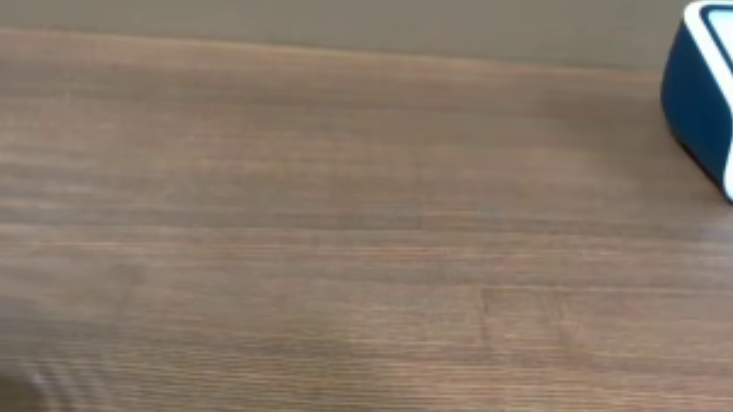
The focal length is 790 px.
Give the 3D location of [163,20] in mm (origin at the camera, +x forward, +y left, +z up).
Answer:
(613, 161, 147)

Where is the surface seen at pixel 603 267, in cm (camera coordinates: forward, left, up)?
(41.6, -12.3, -3.2)

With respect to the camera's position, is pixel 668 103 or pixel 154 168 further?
pixel 668 103

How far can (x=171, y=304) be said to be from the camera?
36.7 centimetres

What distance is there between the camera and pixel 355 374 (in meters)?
0.341

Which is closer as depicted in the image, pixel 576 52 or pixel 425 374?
pixel 425 374

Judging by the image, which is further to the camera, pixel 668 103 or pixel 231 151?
pixel 668 103

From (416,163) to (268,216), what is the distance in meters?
0.107

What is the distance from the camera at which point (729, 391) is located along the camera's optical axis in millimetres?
351

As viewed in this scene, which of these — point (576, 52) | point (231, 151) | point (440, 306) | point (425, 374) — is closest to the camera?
point (425, 374)

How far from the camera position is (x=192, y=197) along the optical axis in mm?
439

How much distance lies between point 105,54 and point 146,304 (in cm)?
28.5

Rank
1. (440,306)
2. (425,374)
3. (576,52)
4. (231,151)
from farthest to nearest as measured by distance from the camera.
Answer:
(576,52) > (231,151) > (440,306) > (425,374)

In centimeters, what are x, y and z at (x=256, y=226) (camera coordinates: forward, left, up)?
(42.2, 5.9, -1.1)

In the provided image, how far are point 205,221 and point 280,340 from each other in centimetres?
9.9

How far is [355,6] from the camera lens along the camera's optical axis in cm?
60.6

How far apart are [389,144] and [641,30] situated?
0.254m

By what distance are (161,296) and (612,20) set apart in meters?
0.423

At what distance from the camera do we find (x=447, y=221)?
1.445 feet

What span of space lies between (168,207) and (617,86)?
360mm

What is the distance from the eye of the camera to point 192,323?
35.8 cm

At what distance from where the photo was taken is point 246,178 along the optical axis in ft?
1.507

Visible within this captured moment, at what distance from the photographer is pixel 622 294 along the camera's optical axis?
1.315 ft
